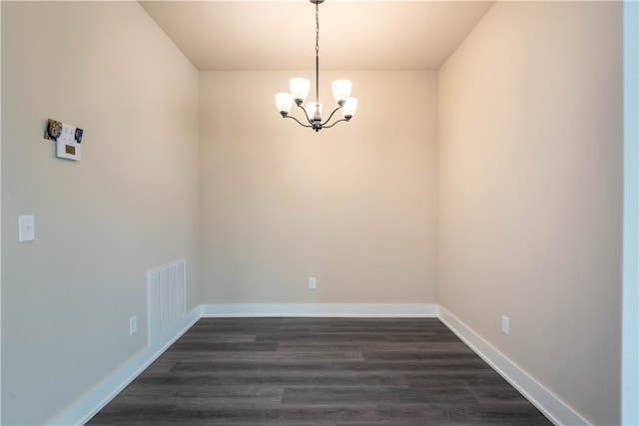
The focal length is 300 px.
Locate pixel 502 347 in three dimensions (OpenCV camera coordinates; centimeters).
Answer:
(139, 102, 228)

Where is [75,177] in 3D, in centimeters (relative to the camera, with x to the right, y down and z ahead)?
(-141, -21, 173)

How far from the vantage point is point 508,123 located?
85.9 inches

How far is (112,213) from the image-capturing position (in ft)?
6.70

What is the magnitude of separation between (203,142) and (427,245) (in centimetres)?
288

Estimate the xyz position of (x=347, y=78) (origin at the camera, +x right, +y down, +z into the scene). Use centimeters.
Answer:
(33, -155, 345)

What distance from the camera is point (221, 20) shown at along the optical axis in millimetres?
2521

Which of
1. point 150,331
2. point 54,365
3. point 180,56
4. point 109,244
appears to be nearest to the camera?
point 54,365

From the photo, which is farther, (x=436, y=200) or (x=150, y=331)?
(x=436, y=200)

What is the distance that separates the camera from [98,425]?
1745 mm

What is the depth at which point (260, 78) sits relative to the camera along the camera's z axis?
136 inches

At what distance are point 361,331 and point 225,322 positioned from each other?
4.92 feet

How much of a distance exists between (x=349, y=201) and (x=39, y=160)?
2.66 metres

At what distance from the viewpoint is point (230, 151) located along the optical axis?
348cm

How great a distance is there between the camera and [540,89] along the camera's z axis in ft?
6.13

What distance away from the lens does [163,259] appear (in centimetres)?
272

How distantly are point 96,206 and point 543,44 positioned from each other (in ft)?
9.68

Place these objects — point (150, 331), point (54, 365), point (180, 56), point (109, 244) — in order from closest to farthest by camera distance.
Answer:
point (54, 365), point (109, 244), point (150, 331), point (180, 56)

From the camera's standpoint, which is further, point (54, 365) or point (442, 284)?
point (442, 284)

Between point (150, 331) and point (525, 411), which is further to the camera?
point (150, 331)

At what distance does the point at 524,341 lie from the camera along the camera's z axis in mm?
2029

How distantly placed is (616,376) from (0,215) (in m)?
2.86

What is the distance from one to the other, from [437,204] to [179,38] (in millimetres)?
3166
